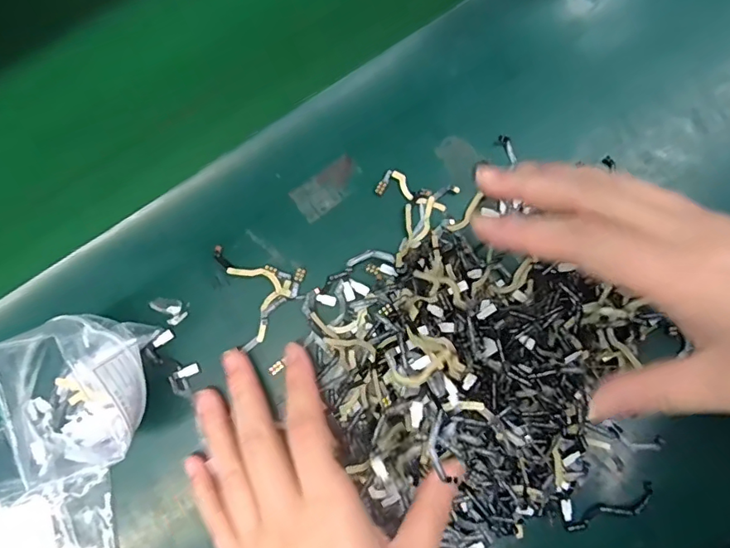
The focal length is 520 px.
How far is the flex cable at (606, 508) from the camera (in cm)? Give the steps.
Edges: (565, 530), (652, 491)
Actual size ≈ 5.1 cm
Size in pixels = √((652 − 565)² + (530 − 491)²) = 95 px
Distance = focal length × actual size ÷ size in pixels = 520 × 5.1 ÷ 95 = 27.9 cm
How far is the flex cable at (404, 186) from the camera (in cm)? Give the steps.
Edges: (375, 185), (432, 193)
Actual size ≈ 3.4 cm
Size in pixels = √((432 − 375)² + (193 − 185)²) = 58 px
Distance = focal length × actual size ÷ size in pixels = 520 × 3.4 ÷ 58 = 30.5 cm
